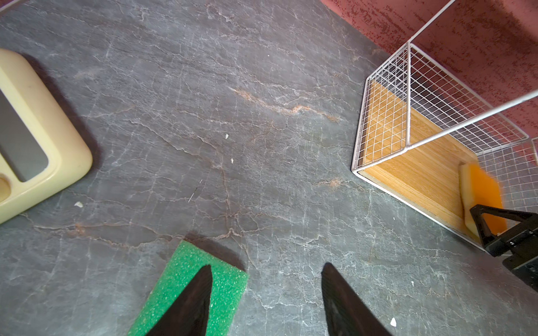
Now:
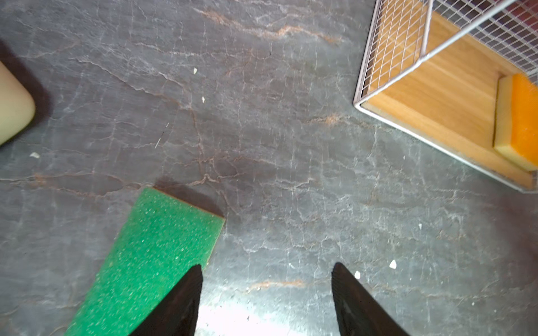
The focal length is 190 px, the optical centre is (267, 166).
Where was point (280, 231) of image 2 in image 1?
[294, 287]
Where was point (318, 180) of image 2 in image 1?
[326, 237]
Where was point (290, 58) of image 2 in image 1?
[301, 131]
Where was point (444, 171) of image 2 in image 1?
[426, 232]
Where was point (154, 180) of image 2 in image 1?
[185, 233]
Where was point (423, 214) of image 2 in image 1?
[414, 272]
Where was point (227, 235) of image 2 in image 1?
[247, 290]
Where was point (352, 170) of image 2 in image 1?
[354, 229]
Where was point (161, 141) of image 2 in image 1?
[194, 196]
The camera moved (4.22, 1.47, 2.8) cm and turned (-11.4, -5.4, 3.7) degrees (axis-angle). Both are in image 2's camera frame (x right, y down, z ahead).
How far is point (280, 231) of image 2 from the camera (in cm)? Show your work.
In image 1: (294, 287)
Lens distortion: small, but non-square pixels can throw off triangulation
Depth by eye ≈ 18.9 cm
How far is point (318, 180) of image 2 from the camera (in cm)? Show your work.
In image 1: (326, 237)
Lens distortion: small
Corrected for the turn = (326, 237) rotated by (11.4, 5.4, -3.7) degrees = (346, 194)
Shift in x = 346 − 318 = 28 px
Pixels from centre = 346 − 267 = 79 px
Depth = (focal length × move right − pixels from centre × move ahead) / shift = (190 × 4.22 − 79 × 2.8) / 28 = (801.8 − 221.2) / 28 = 580.6 / 28 = 20.7 cm
